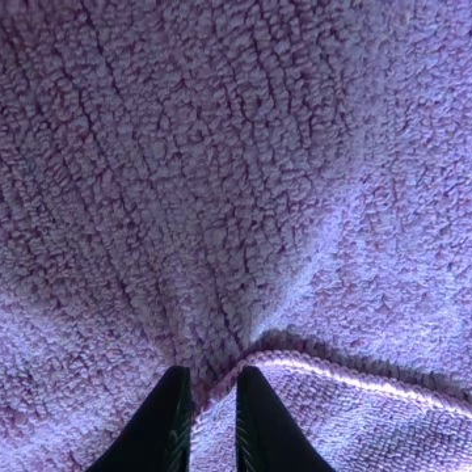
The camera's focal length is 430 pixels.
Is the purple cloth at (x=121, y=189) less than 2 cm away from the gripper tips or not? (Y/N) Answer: N
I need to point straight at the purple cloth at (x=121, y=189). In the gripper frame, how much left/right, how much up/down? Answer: 1.7 cm to the left, then 4.2 cm up
